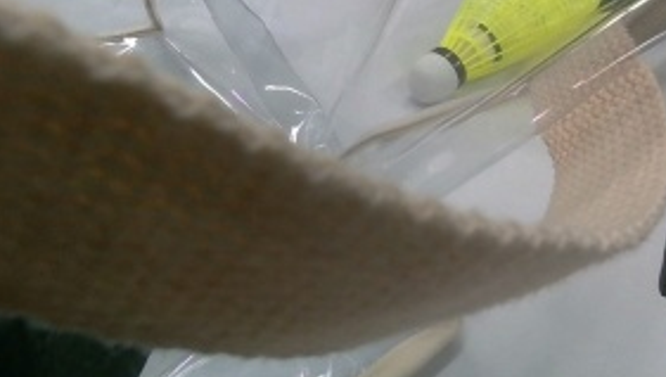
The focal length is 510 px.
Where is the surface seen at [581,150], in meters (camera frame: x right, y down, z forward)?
(0.044, -0.007, 0.087)

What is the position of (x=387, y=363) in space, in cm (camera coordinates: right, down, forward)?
(1.6, 5.0, 14.6)

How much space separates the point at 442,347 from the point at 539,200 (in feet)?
0.306

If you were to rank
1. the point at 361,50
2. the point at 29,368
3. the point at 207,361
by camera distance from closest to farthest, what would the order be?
the point at 29,368 → the point at 207,361 → the point at 361,50

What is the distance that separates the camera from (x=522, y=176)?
0.225 metres

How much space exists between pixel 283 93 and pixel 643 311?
184mm

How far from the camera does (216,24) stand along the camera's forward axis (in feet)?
1.006

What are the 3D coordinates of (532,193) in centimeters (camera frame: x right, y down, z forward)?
(8.7, 0.2, 21.7)

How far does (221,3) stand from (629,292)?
0.280 m

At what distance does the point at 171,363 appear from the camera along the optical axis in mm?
149

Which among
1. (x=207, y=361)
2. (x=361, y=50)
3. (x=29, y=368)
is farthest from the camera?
(x=361, y=50)

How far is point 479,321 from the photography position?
16.9 cm

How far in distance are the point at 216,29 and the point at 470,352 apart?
0.235 m

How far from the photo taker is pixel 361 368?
15.0cm

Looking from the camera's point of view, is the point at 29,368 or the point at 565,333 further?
the point at 565,333

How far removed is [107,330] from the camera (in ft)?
0.124

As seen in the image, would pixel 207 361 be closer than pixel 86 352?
No

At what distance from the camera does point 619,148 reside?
0.262 ft

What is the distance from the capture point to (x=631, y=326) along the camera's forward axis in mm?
170

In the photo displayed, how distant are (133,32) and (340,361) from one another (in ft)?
0.732

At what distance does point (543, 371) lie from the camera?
15.7 cm

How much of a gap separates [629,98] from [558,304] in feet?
0.358
